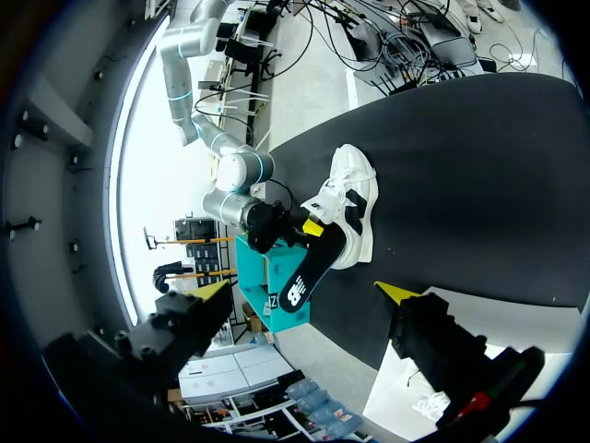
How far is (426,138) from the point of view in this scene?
29.5cm

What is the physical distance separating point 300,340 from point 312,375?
591 millimetres

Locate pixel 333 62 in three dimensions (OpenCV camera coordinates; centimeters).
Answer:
(33.2, -152.0, 144.5)

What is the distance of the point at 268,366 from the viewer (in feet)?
7.975

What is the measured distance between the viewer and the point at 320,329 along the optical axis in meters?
0.610

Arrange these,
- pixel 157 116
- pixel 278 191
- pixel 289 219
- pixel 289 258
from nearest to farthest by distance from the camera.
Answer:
pixel 289 219
pixel 289 258
pixel 278 191
pixel 157 116

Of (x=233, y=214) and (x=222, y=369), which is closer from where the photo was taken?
(x=233, y=214)

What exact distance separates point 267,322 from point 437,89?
2.783 feet

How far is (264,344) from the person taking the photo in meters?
2.785

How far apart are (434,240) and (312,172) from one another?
429mm

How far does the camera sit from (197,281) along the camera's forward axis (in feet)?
8.448

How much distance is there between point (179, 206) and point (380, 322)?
10.621 ft

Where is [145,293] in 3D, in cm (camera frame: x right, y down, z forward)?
(-279.8, 139.5, 247.9)

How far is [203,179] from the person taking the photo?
2.934m

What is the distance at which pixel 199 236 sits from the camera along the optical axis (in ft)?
8.683

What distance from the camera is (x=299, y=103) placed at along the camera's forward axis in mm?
1995

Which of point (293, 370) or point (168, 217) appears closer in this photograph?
point (293, 370)

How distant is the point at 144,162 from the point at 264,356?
151.19 inches

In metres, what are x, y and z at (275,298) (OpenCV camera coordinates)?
(-0.077, 0.257, 0.572)

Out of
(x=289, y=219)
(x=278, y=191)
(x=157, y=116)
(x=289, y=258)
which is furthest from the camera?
(x=157, y=116)

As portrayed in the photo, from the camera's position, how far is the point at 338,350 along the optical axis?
1.623m

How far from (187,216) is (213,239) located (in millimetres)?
840

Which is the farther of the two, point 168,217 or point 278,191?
point 168,217
